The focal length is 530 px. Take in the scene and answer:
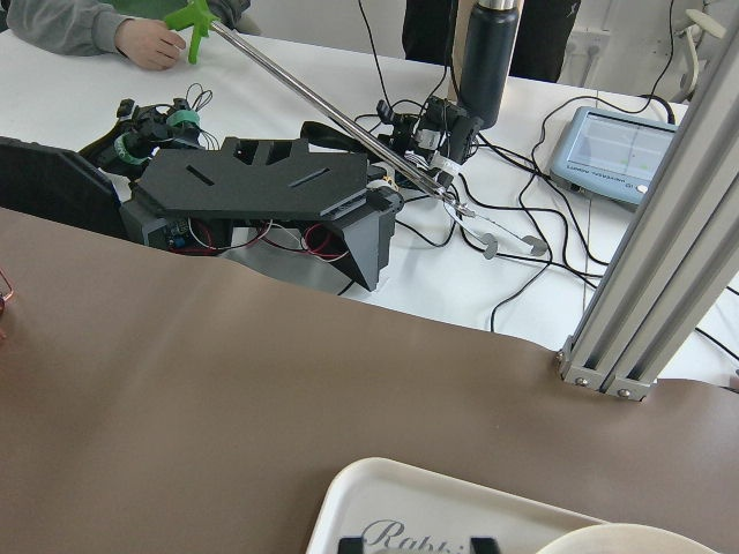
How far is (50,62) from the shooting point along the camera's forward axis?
1.010 m

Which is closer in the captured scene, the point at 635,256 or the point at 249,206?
the point at 635,256

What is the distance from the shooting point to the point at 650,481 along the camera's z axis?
379mm

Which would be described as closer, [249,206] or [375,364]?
[375,364]

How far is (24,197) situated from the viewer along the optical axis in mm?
614

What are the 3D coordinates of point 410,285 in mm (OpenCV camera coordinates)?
(48, 13, 645)

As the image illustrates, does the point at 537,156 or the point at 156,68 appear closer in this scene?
the point at 537,156

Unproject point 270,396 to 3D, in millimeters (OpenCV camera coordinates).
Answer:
(-79, 96, 423)

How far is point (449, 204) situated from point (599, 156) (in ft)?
0.877

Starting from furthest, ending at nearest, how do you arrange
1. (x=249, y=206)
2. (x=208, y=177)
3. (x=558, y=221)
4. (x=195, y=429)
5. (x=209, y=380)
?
(x=558, y=221)
(x=208, y=177)
(x=249, y=206)
(x=209, y=380)
(x=195, y=429)

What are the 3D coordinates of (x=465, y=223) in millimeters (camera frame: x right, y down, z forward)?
(129, -70, 722)

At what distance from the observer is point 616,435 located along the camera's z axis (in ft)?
1.320

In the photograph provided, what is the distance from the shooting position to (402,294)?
63.4cm

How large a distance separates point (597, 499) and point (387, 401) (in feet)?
0.535

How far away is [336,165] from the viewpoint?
1.953ft

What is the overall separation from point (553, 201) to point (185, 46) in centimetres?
77.0

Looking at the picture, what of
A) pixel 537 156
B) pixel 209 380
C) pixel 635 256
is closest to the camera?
pixel 635 256

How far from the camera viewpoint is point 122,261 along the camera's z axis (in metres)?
0.518

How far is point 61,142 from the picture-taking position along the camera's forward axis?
83.6 centimetres

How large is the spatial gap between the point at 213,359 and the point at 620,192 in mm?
572

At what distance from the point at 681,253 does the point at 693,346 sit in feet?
1.090

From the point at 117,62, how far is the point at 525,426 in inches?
39.37

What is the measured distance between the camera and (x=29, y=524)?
35.5cm
